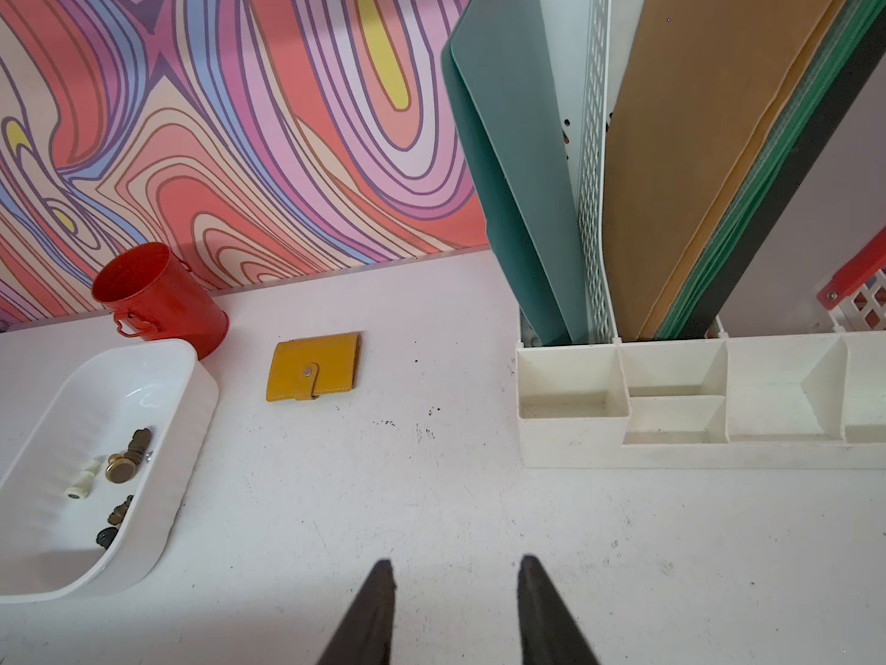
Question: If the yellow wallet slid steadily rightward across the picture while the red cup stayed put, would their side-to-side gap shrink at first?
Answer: No

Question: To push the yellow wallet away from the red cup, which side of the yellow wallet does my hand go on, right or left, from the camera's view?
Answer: Left

